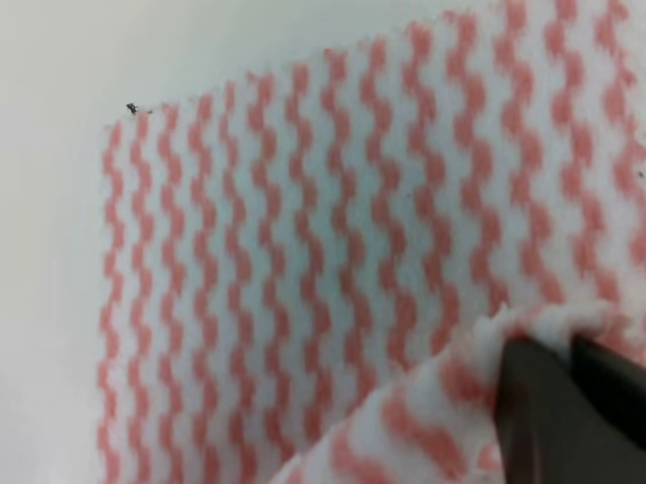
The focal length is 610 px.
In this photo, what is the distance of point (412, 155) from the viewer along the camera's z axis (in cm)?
19.5

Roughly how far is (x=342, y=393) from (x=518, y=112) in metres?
0.099

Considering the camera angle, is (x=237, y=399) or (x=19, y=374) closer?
(x=237, y=399)

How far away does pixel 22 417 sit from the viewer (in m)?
0.241

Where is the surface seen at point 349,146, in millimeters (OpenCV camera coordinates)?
(13, -38, 205)

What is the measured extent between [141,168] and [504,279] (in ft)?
0.473

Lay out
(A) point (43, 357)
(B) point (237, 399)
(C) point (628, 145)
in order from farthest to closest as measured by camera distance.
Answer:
(A) point (43, 357), (B) point (237, 399), (C) point (628, 145)

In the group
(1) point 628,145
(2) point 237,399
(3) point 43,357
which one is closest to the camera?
(1) point 628,145

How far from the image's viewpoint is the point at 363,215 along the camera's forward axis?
19.7cm

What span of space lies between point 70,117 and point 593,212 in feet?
0.688

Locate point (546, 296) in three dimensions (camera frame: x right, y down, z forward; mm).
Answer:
(65, 10, 170)

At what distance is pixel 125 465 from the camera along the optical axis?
0.214 m

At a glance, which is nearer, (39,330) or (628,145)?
(628,145)

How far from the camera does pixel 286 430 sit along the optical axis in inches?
7.55

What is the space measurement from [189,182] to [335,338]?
8.5 centimetres

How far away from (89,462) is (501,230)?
163 mm

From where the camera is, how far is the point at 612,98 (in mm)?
174

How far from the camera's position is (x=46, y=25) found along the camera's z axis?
0.284 meters

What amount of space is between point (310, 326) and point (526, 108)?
0.093 meters

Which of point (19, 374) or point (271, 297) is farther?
point (19, 374)

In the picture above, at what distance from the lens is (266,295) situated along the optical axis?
205 mm

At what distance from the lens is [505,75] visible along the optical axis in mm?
188

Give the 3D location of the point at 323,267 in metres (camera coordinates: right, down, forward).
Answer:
(0.004, 0.003, 0.198)
